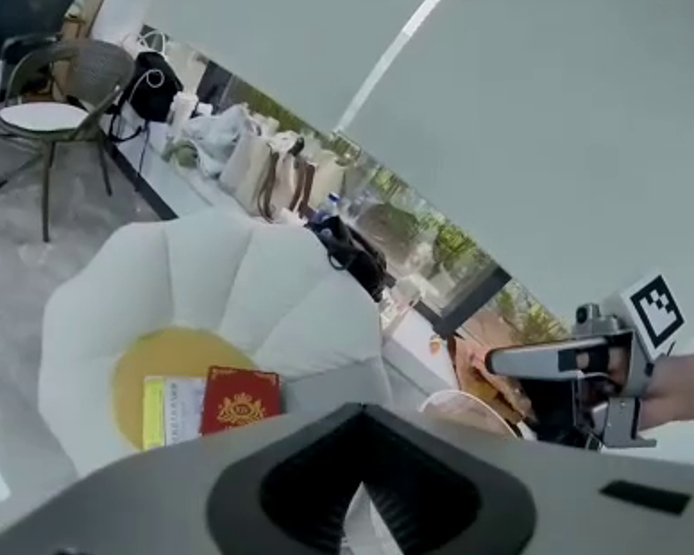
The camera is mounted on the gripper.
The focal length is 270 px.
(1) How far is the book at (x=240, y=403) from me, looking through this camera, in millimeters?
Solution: 561
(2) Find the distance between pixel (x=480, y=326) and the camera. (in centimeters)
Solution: 124.3
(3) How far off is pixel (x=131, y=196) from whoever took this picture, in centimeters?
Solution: 114.6
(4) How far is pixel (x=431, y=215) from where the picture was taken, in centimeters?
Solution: 138.0
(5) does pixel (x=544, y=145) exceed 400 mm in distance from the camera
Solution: Yes
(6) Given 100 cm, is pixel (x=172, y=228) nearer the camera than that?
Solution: Yes
